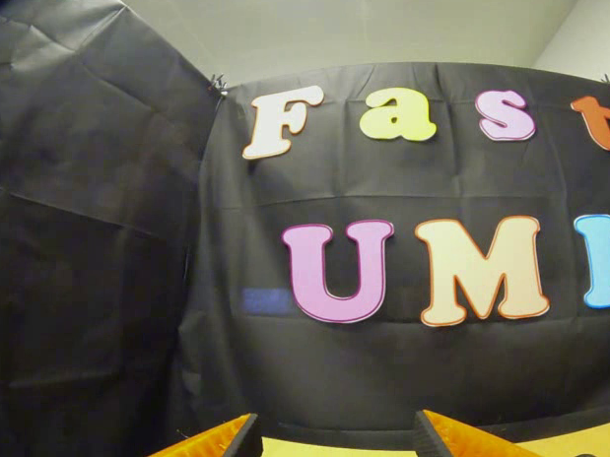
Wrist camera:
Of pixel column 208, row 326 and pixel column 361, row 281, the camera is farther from pixel column 208, row 326.
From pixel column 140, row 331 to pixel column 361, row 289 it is 59 centimeters.
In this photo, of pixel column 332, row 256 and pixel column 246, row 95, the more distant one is pixel column 246, row 95.
